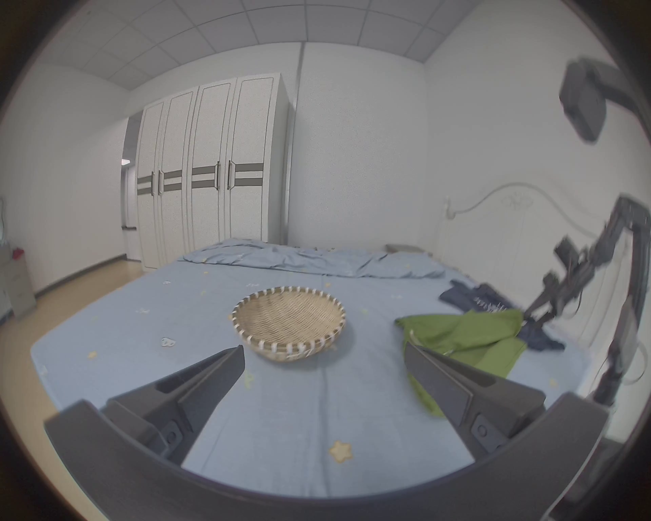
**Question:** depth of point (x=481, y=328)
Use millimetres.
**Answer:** Roughly 448 mm from the viewpoint.

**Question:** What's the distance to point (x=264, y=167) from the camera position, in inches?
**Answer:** Maybe 49.4 in.

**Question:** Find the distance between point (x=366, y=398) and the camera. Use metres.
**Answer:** Its depth is about 0.279 m.

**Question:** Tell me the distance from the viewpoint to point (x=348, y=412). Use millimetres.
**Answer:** Depth: 249 mm.

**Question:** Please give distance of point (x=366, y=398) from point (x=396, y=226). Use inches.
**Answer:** That's roughly 76.2 in.

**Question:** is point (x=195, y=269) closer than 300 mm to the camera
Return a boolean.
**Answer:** False

